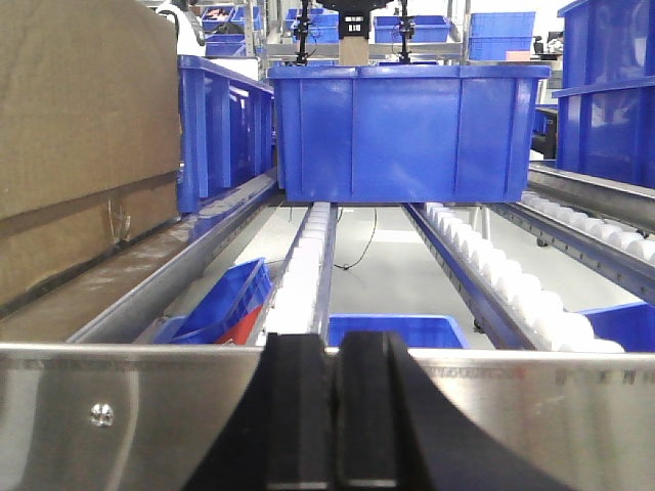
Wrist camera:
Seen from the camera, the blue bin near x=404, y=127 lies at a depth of 65.9 centimetres.
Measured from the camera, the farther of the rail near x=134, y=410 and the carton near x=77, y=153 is the carton.
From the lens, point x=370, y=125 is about 65.9 centimetres away.
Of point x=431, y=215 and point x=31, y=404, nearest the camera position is point x=31, y=404.
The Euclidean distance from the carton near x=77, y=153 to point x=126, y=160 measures 7.2 centimetres.
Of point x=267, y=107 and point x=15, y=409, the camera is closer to point x=15, y=409.
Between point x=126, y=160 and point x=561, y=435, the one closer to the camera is point x=561, y=435.
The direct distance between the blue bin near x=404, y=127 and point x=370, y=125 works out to 4.4 centimetres.
